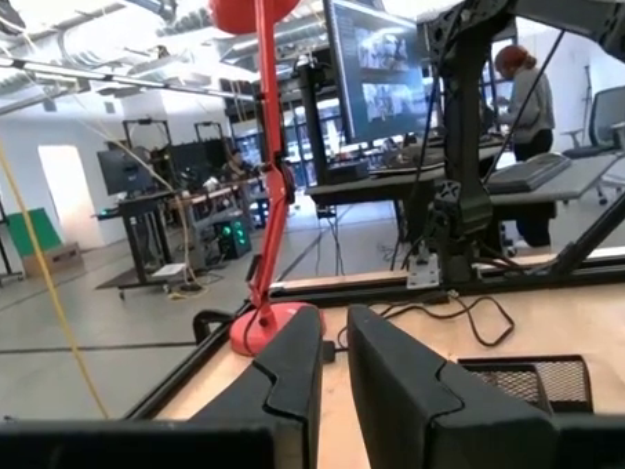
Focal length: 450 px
Range to pixel (233, 137)?

Around 17.7 feet.

Determine whether pixel (582, 84) is positioned at a distance of less than 10 feet from the camera.

No.

For this image, determine the depth of pixel (169, 298).

Around 12.8 feet.

